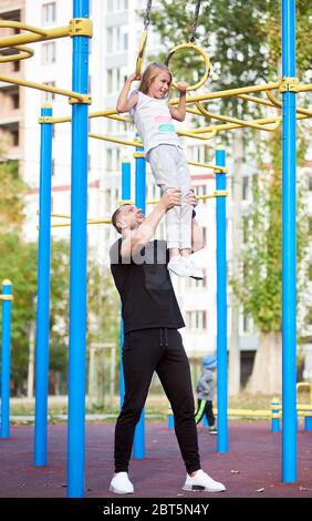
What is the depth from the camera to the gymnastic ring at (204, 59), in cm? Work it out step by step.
Opposite edges: (177, 45), (204, 83)
Physical span across the view ≈ 30.6 cm
Span in pixels = √((204 - 177)² + (83 - 45)²) = 47 px
Focal length ≈ 1580 px
Distance from the camera = focal length · physical span / span in pixels = 1580 · 30.6 / 47 = 1028.7 cm
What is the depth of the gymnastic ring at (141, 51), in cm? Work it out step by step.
Opposite edges: (144, 30), (137, 77)
Physical span across the view ≈ 27.9 cm
Span in pixels = √((144 - 137)² + (77 - 30)²) = 48 px
Distance from the camera = focal length · physical span / span in pixels = 1580 · 27.9 / 48 = 918.4 cm
